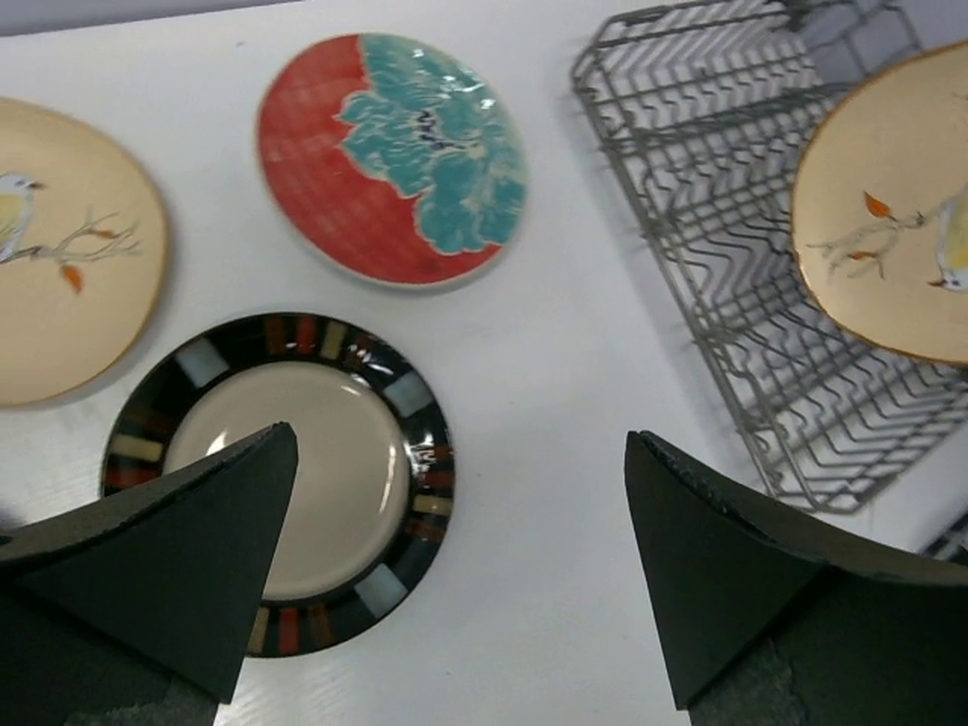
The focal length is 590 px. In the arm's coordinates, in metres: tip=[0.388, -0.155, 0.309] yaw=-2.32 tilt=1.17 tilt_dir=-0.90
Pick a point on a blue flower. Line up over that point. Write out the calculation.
Blue flower: pixel (431, 135)
Where the gripper would land: (335, 490)
Error right in the picture ≈ 0.054 m
Error up in the picture ≈ 0.291 m
Picture right, in the arm's axes = (cos(yaw), sin(yaw)) = (cos(-2.32), sin(-2.32)) = (-0.681, -0.732)
Picture up, in the arm's axes = (-sin(yaw), cos(yaw)) = (0.732, -0.681)
Move = error right × picture right + error up × picture up = 0.054 × (-0.681, -0.732) + 0.291 × (0.732, -0.681) = (0.176, -0.238) m
Goal = tip + move = (0.388, -0.155) + (0.176, -0.238) = (0.564, -0.393) m
Length of the move = √(0.176² + (-0.238)²) = 0.296 m
Lined up before moving (within 0.02 m)? 0.296 ≥ 0.02, so no
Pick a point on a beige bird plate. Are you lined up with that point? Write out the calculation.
Beige bird plate: pixel (82, 212)
Where the gripper would land: (335, 490)
Error right in the picture ≈ -0.182 m
Error up in the picture ≈ 0.176 m
Picture right, in the arm's axes = (cos(yaw), sin(yaw)) = (cos(-2.32), sin(-2.32)) = (-0.681, -0.732)
Picture up, in the arm's axes = (-sin(yaw), cos(yaw)) = (0.732, -0.681)
Move = error right × picture right + error up × picture up = -0.182 × (-0.681, -0.732) + 0.176 × (0.732, -0.681) = (0.253, 0.013) m
Goal = tip + move = (0.388, -0.155) + (0.253, 0.013) = (0.641, -0.142) m
Length of the move = √(0.253² + 0.013²) = 0.253 m
Lined up (within 0.02 m)? 0.253 ≥ 0.02, so no
